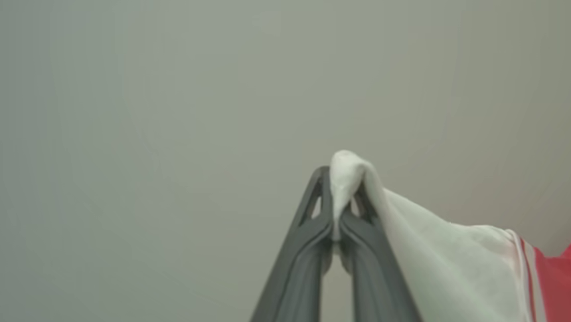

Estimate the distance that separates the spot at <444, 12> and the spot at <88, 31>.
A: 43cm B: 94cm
A
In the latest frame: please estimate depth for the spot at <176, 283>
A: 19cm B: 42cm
B
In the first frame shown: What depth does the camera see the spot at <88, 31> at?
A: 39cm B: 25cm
A
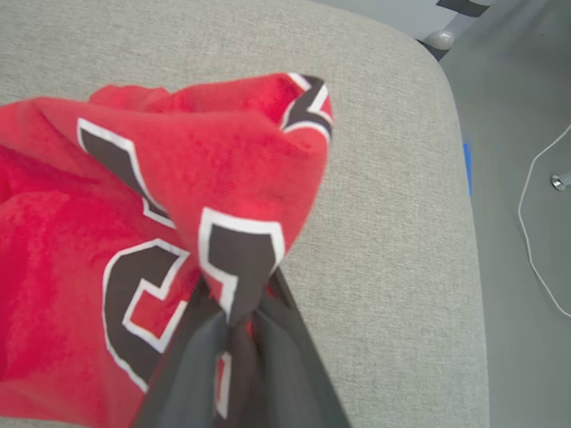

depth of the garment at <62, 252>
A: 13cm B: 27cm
A
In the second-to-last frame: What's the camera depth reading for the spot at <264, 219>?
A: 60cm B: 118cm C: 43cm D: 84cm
C
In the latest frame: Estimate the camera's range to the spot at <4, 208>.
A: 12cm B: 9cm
A
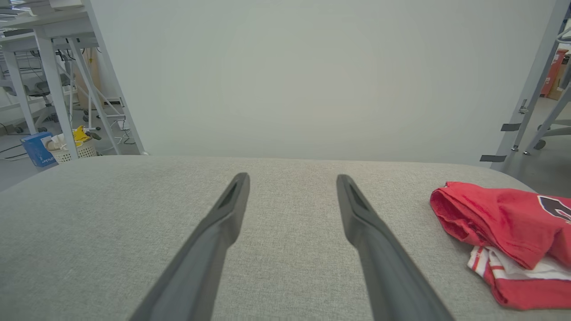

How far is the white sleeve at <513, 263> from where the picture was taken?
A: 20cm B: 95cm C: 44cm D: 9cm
A
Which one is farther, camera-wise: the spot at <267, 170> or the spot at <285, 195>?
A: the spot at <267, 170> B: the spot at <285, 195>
A
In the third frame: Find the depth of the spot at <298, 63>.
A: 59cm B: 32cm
A
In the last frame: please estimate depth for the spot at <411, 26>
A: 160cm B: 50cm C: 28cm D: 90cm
B
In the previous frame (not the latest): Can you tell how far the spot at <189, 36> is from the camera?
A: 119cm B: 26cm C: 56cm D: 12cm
B
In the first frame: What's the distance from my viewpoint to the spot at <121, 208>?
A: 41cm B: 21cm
A
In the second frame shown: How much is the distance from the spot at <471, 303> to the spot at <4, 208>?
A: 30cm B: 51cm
A
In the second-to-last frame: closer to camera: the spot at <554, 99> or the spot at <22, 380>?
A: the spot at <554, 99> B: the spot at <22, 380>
B
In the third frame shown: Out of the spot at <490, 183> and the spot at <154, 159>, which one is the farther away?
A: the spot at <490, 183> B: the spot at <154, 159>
B
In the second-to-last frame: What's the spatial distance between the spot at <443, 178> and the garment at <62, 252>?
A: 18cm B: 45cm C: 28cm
C
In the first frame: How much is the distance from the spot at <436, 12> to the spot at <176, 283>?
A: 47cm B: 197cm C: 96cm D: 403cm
A
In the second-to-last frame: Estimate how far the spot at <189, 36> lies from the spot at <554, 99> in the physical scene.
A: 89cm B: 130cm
B
